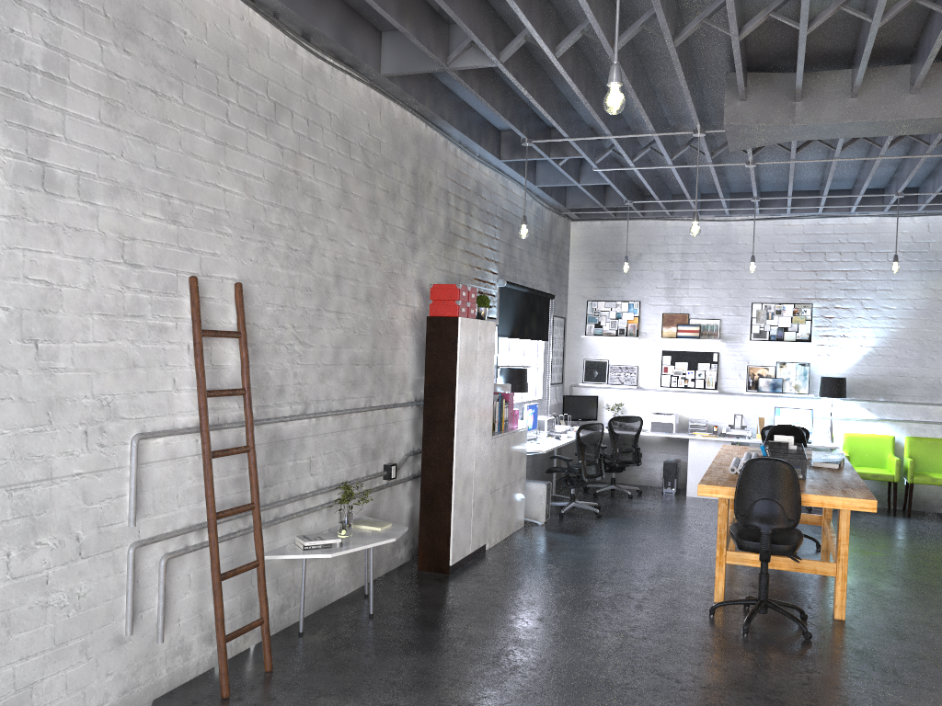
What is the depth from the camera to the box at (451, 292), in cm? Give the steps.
Edge pixels: (430, 291), (468, 293)
Actual span across the line of sight ≈ 30.8 cm
Span in the image = √((468 − 430)² + (293 − 291)²) = 38 px
Focal length ≈ 820 px
Distance from the camera = focal length × actual span ÷ span in the image = 820 × 30.8 ÷ 38 = 664.6 cm
